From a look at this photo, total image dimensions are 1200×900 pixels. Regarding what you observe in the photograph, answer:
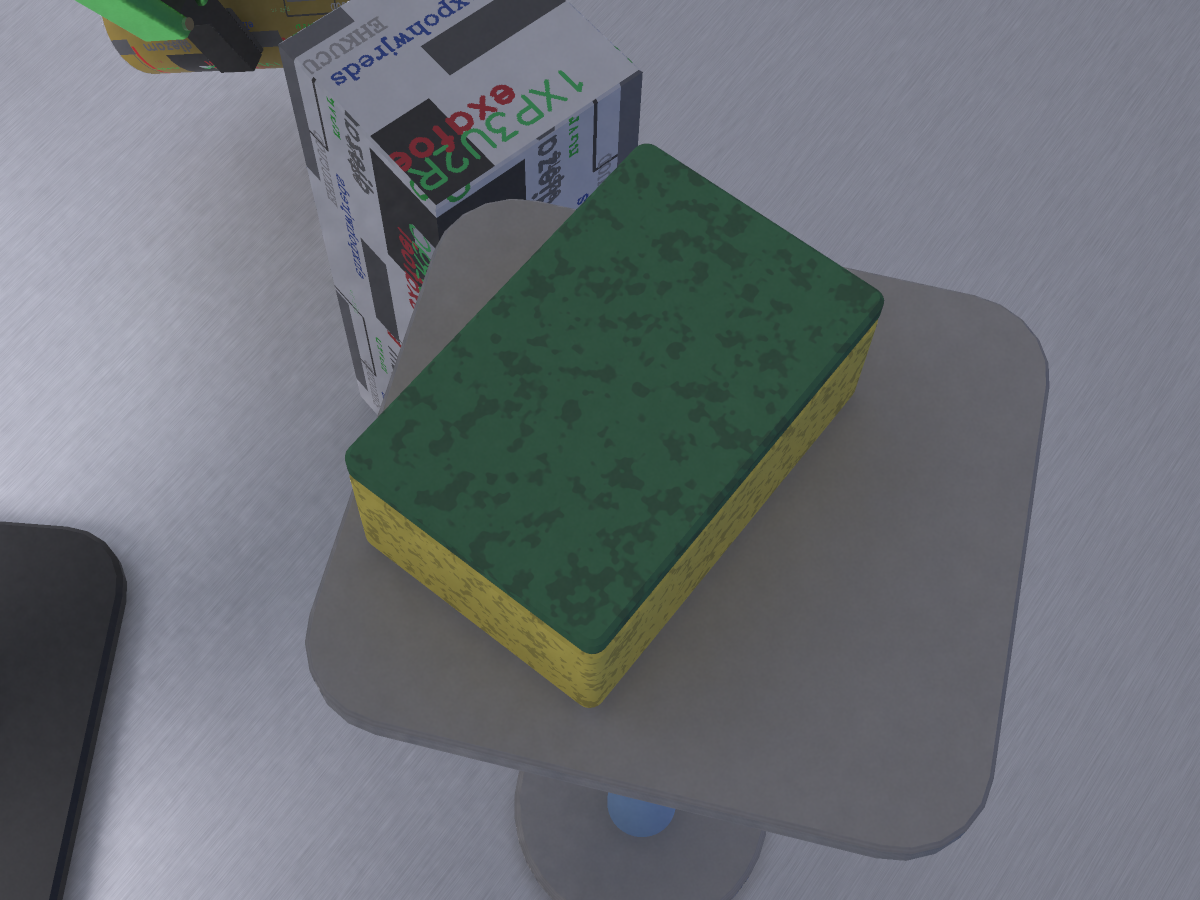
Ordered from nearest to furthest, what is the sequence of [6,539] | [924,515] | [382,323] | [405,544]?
[405,544] < [924,515] < [382,323] < [6,539]

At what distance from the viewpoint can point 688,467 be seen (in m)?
0.302

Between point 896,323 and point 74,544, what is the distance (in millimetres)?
361

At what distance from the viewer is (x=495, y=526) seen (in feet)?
0.972

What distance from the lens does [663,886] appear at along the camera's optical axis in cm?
56.0

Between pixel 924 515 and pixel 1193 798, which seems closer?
pixel 924 515

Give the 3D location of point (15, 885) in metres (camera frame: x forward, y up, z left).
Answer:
(0.554, -0.145, 0.194)

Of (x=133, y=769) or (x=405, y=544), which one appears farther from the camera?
(x=133, y=769)

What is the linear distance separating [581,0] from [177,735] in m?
0.363

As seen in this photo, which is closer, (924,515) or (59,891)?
(924,515)

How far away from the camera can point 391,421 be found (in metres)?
0.305

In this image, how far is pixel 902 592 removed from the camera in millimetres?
334

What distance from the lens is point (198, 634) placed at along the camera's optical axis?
0.604 metres

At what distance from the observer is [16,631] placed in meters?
0.593

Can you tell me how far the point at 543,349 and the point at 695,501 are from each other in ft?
0.136

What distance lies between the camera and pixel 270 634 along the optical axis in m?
0.605

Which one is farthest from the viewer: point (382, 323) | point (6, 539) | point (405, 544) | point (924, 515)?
point (6, 539)

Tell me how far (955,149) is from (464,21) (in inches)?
12.05

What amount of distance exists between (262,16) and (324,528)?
18.8cm

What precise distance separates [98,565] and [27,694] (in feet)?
0.171

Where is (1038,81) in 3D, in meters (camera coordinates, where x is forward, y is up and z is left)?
(0.722, 0.160, -0.190)

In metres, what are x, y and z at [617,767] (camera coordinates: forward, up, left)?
(0.317, -0.060, -0.003)

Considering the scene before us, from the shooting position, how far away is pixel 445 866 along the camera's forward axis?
22.43 inches
